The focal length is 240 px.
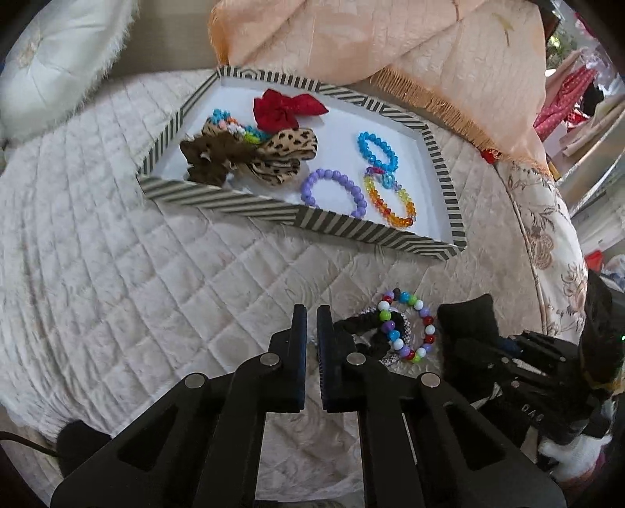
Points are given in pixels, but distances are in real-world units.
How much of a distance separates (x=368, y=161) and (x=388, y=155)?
4.0 centimetres

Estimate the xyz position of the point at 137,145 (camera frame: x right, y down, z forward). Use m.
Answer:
(-0.202, -0.131, 0.208)

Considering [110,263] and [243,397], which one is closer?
[243,397]

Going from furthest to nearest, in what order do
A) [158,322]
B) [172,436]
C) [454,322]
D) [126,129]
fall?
[126,129], [454,322], [158,322], [172,436]

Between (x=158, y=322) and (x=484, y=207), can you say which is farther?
(x=484, y=207)

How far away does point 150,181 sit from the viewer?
0.160m

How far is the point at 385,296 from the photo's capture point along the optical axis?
0.671ft

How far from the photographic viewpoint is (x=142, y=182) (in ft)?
0.528

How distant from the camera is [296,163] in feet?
0.670

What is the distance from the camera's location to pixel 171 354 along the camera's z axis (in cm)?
14.3

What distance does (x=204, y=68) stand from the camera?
0.318 meters

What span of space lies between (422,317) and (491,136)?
0.534m

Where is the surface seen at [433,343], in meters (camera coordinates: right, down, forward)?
(0.119, 0.084, 0.199)

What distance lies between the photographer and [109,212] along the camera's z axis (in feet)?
0.557

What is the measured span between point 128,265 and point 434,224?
324mm

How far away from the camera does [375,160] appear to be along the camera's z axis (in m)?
0.270

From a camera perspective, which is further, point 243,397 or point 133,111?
point 133,111

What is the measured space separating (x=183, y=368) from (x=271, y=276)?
0.101m

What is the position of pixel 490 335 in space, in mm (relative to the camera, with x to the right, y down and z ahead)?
(158, 69, 158)

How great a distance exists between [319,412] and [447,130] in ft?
1.833

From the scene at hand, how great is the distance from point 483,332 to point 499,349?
0.023 metres

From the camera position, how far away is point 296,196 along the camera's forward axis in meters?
0.224

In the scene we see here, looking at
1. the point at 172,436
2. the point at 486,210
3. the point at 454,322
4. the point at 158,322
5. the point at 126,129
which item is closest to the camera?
the point at 172,436
